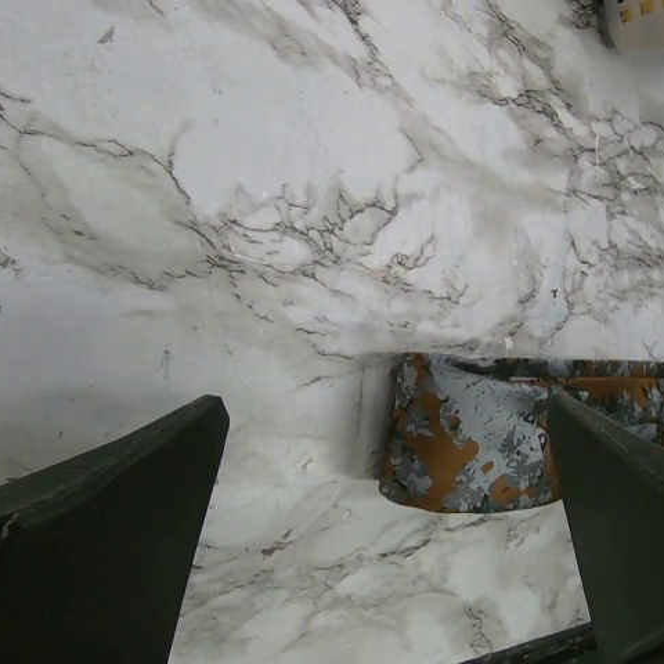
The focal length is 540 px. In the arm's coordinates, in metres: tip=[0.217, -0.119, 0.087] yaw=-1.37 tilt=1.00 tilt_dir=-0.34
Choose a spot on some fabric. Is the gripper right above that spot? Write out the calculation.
Fabric: at (469, 441)
Going straight down, the gripper lands at: (268, 376)
Offset right in the image ≈ 0.064 m
Offset up in the image ≈ -0.026 m
Image right, in the arm's axes = (cos(yaw), sin(yaw)) = (cos(-1.37), sin(-1.37)) = (0.199, -0.980)
Image up, in the arm's axes = (-sin(yaw), cos(yaw)) = (0.980, 0.199)
Move = offset right × image right + offset up × image up = 0.064 × (0.199, -0.980) + (-0.026) × (0.980, 0.199) = (-0.013, -0.068) m
New position = tip + move = (0.217, -0.119) + (-0.013, -0.068) = (0.204, -0.187) m
Length of the move = √((-0.013)² + (-0.068)²) = 0.069 m
Lined up (within 0.02 m)? 0.069 ≥ 0.02, so no
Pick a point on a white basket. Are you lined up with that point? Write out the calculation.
White basket: at (638, 24)
Going straight down, the gripper lands at: (268, 376)
Offset right in the image ≈ 0.201 m
Offset up in the image ≈ 0.181 m
Image right, in the arm's axes = (cos(yaw), sin(yaw)) = (cos(-1.37), sin(-1.37)) = (0.199, -0.980)
Image up, in the arm's axes = (-sin(yaw), cos(yaw)) = (0.980, 0.199)
Move = offset right × image right + offset up × image up = 0.201 × (0.199, -0.980) + 0.181 × (0.980, 0.199) = (0.217, -0.161) m
New position = tip + move = (0.217, -0.119) + (0.217, -0.161) = (0.434, -0.280) m
Length of the move = √(0.217² + (-0.161)²) = 0.270 m
Lined up (within 0.02 m)? 0.270 ≥ 0.02, so no
